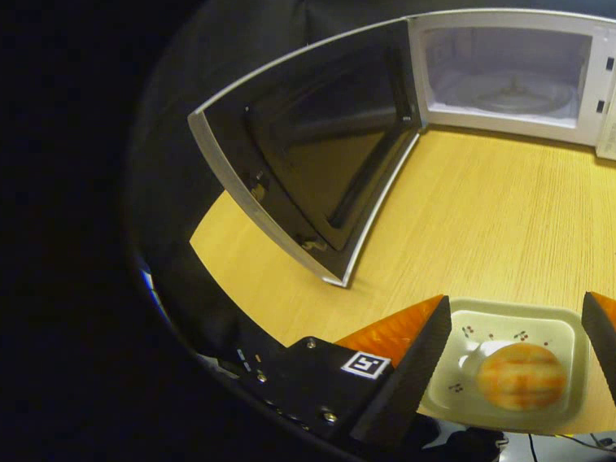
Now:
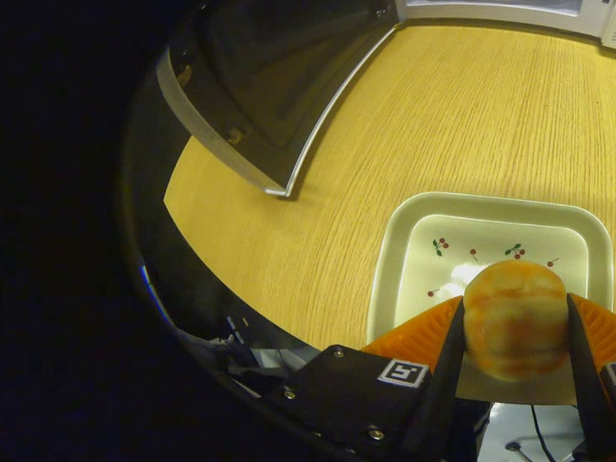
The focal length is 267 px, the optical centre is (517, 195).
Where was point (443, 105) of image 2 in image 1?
[466, 223]
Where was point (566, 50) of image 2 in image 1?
[566, 164]
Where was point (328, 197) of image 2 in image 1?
[378, 290]
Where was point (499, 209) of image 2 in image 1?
[511, 311]
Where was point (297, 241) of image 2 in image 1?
[348, 320]
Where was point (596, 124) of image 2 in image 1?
[587, 238]
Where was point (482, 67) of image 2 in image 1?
[497, 186]
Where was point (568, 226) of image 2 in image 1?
[561, 320]
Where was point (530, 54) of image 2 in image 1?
[536, 172]
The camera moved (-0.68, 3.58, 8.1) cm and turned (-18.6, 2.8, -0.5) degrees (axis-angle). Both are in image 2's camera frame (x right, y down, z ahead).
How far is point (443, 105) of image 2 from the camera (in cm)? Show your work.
Same point in image 1: (466, 223)
Lens distortion: too large to triangulate
Estimated depth ~ 24.6 cm
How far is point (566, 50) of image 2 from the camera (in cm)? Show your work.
Same point in image 1: (566, 164)
Lens distortion: too large to triangulate
Estimated depth ~ 30.7 cm
